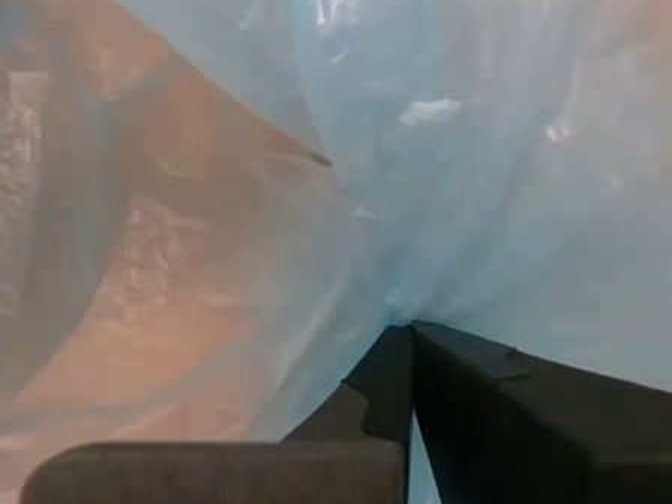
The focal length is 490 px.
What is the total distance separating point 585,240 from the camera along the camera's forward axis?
0.111 m

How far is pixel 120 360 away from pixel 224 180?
55mm

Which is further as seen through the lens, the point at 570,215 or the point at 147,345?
the point at 147,345

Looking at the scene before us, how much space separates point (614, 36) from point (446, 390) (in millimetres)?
89

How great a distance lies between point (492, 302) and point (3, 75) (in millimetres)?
131

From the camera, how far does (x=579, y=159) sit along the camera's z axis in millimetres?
110

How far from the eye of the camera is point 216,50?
114 mm

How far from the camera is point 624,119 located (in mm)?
109

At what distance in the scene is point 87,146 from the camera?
122 millimetres

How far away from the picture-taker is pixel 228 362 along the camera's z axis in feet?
0.413

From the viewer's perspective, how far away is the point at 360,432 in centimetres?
5.5

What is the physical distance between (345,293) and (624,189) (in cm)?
6.9

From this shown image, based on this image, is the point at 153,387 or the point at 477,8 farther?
the point at 153,387

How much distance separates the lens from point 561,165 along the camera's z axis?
0.110m

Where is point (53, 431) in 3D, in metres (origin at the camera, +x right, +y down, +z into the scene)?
(-0.075, 0.048, 0.132)

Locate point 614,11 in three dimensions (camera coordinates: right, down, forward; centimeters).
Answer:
(6.2, -5.3, 10.4)

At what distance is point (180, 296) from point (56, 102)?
0.056 metres

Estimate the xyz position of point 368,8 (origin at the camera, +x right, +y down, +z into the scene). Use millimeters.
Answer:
(7, -52, 104)

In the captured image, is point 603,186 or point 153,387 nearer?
point 603,186

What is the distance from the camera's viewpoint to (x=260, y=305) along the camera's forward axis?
0.125m

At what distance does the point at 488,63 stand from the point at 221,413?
0.106 metres
